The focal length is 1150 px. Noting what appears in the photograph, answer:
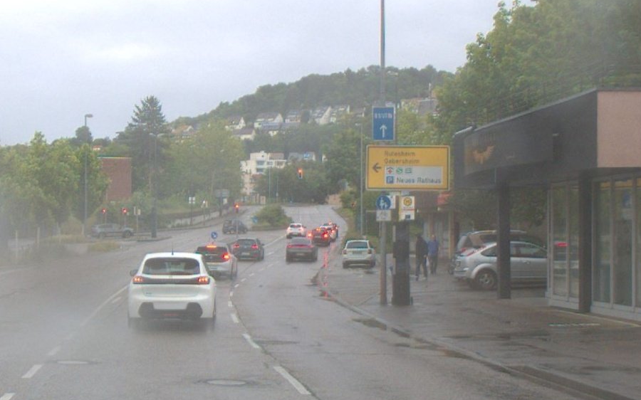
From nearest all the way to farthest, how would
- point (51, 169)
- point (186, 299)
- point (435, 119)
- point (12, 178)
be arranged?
point (186, 299) → point (435, 119) → point (12, 178) → point (51, 169)

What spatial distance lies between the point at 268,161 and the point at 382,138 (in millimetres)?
3231

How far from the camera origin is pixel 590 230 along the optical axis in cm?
2659

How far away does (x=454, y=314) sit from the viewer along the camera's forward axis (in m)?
26.6

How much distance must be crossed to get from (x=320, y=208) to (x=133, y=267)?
12.0 metres

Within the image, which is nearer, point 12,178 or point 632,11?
point 632,11

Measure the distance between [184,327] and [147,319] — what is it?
1230 mm

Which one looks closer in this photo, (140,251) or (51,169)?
(140,251)

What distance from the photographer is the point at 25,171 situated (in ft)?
209

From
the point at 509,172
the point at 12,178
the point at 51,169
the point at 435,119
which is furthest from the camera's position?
the point at 51,169

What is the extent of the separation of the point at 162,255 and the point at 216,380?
8411mm

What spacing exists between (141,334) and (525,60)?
22.9 metres

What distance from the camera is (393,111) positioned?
32540 mm

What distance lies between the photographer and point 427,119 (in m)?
49.9

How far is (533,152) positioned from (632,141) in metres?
9.36

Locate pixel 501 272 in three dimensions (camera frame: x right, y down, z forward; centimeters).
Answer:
(492, 190, 3217)

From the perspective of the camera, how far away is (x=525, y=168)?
3221 centimetres

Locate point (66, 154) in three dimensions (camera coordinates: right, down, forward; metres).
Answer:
(-16.53, -2.84, 73.95)

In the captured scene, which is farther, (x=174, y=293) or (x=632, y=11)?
(x=632, y=11)

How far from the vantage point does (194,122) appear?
32255mm

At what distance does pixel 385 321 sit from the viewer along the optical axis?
25.5m

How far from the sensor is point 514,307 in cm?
2823

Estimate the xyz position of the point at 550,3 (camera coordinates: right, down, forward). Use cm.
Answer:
(745, -611, 3889)
